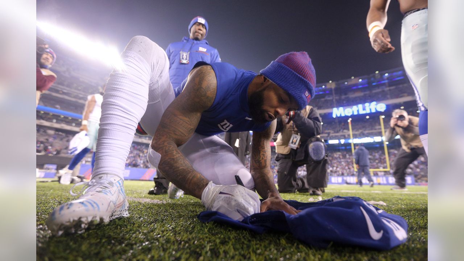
<question>will need to grip the white sock seen at column 125, row 104, how wide is it
Answer in meters. Round it. Leave out the unit.</question>
<answer>0.14</answer>
<question>Can I get the width of the white football cleat seen at column 90, row 206? Answer in meters. Round it. Leave out the unit.</question>
<answer>0.11</answer>
<question>the white football glove, width
Answer in meters. Round it. Leave out the unit.</question>
<answer>0.09</answer>
